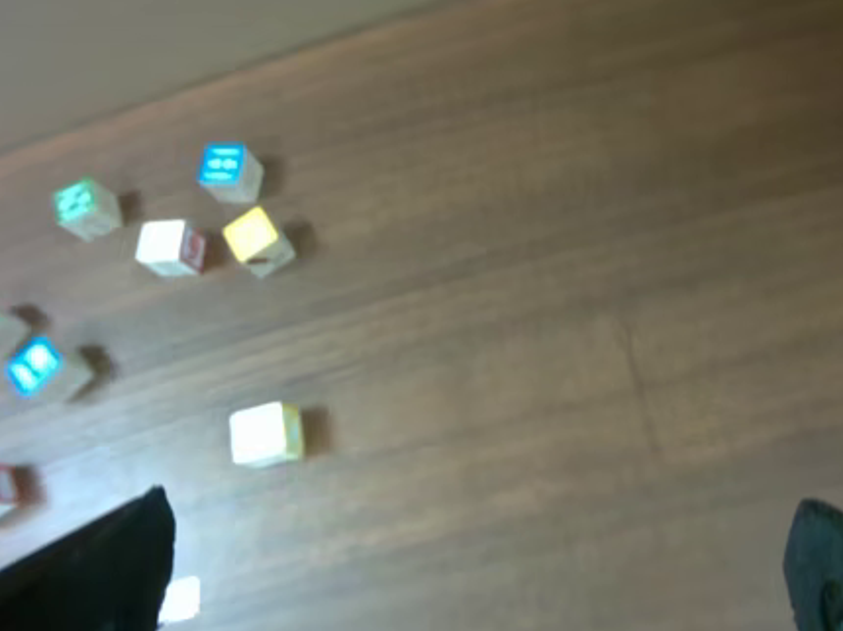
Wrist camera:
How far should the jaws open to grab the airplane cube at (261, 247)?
3.2 centimeters.
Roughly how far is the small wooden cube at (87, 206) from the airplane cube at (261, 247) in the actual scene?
14.8 centimeters.
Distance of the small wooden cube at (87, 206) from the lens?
45.6 centimeters.
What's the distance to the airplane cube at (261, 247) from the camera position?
42.0 centimeters.
